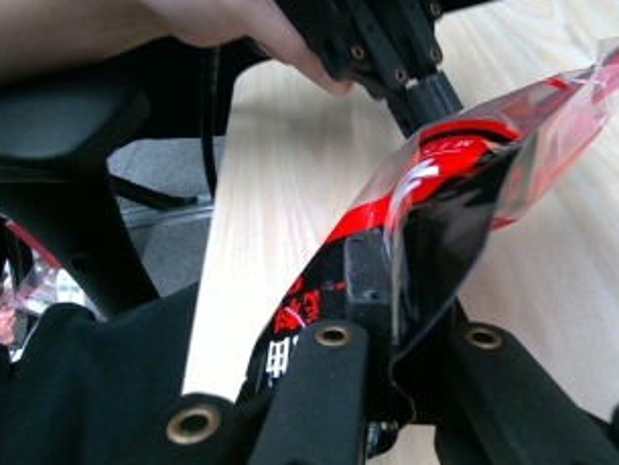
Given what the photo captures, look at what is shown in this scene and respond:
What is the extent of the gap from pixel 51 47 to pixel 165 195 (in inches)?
41.26

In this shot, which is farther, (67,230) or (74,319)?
(67,230)

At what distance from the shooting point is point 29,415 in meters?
0.241

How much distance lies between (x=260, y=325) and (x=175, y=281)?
96.0 centimetres

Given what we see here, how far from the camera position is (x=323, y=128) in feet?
0.974

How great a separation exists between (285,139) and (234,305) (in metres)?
0.129

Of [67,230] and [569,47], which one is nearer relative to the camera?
[569,47]

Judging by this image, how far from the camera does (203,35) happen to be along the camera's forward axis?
0.241m

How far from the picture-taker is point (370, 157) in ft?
0.870

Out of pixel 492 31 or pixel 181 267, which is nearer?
pixel 492 31

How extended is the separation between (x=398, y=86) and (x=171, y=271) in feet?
3.390

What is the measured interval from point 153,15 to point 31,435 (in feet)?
0.769

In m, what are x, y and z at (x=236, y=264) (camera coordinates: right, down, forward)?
(-0.038, 0.017, 0.238)

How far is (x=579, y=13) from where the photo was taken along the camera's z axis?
0.307 m

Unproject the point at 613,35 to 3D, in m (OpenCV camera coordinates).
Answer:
(0.203, -0.131, 0.278)

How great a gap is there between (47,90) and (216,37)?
0.382 feet

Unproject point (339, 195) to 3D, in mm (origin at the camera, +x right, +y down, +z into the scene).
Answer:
(18, -21, 250)

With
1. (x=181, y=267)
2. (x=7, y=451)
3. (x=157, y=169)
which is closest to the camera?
(x=7, y=451)

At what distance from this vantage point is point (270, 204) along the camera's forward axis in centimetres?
26.2

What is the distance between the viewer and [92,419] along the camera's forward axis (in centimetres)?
24.1

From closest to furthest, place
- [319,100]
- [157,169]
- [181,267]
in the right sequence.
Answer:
[319,100] → [181,267] → [157,169]

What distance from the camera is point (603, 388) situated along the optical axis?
0.492 ft

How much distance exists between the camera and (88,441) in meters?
0.233
